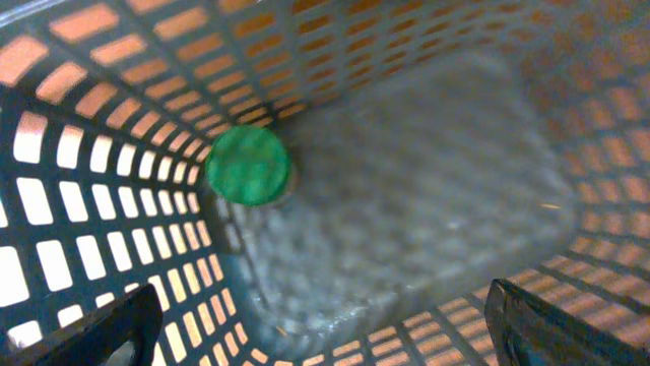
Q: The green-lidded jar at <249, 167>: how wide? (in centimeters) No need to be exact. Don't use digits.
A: seven centimetres
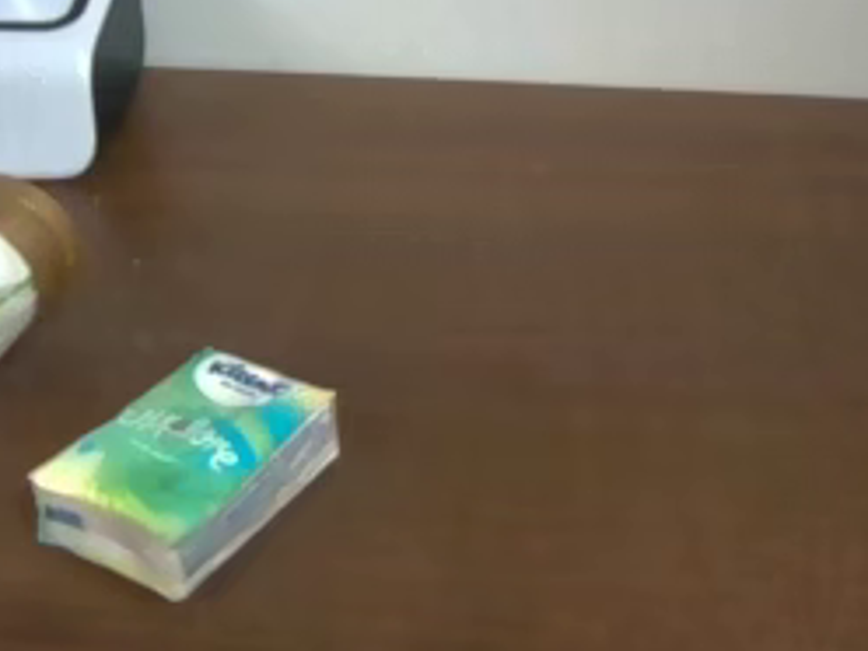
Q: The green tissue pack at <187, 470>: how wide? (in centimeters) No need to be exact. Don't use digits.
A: seven centimetres
